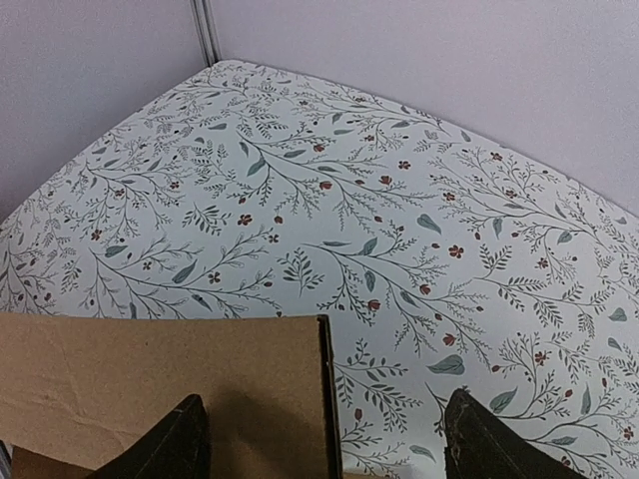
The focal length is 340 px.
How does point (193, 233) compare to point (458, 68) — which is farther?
point (458, 68)

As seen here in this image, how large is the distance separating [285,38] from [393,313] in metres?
0.534

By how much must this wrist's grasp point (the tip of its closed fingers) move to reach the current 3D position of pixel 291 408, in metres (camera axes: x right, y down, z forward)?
(-0.010, 0.000, 0.003)

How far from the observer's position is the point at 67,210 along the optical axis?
1.358 ft

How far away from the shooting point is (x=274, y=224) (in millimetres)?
376

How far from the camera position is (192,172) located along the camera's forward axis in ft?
1.445

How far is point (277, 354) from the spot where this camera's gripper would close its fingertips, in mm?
26

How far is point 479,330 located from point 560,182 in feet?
0.929

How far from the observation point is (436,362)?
0.273 metres

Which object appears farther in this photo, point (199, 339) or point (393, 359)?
point (393, 359)

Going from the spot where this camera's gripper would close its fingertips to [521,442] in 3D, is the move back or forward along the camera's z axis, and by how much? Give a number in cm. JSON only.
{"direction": "back", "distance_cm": 3.4}

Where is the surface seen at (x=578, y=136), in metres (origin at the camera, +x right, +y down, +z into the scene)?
(0.358, -0.141, 0.365)

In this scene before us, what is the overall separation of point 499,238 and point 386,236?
0.132 meters

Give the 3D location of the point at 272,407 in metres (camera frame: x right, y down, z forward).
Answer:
(-0.015, 0.053, 0.096)

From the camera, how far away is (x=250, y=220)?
0.381 metres

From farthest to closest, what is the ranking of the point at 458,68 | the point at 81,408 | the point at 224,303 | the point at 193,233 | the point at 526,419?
the point at 458,68
the point at 193,233
the point at 224,303
the point at 526,419
the point at 81,408

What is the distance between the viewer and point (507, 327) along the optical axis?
28.6 centimetres

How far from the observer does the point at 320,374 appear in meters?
0.103

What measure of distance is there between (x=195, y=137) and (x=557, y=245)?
0.528m

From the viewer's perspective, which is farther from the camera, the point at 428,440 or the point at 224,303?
the point at 224,303

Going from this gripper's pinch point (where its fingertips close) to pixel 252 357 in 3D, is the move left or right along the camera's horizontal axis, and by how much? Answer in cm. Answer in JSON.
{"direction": "left", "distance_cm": 2.4}

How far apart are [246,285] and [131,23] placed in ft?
1.882

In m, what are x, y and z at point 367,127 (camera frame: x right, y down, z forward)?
(0.069, -0.163, 0.481)

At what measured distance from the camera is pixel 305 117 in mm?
504

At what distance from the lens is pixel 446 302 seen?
0.308 m

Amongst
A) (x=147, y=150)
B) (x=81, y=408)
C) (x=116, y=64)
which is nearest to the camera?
(x=81, y=408)

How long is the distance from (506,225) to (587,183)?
194mm
